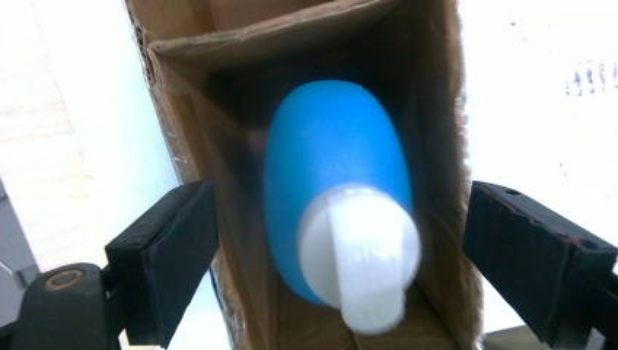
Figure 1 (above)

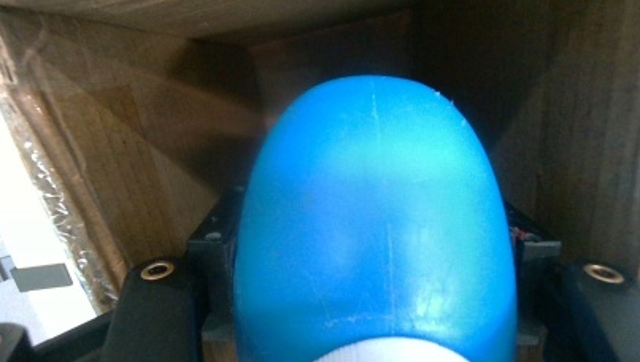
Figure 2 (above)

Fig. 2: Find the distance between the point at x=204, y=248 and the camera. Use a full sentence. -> The distance from the camera to the point at x=204, y=248 comes out to 7.2 centimetres.
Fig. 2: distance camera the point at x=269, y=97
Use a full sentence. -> The range from the camera to the point at x=269, y=97 is 20.9 centimetres.
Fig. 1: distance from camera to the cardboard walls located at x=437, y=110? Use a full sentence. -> The cardboard walls located at x=437, y=110 have a depth from the camera of 14.7 centimetres.
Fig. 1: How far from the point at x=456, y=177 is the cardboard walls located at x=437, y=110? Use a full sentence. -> A straight line from the cardboard walls located at x=437, y=110 to the point at x=456, y=177 would be 3.3 centimetres long.
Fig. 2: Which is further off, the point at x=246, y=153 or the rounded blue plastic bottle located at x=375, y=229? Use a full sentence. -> Comparing how far the point at x=246, y=153 and the rounded blue plastic bottle located at x=375, y=229 are from the camera, the farther is the point at x=246, y=153.
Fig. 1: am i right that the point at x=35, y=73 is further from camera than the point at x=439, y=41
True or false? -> True.
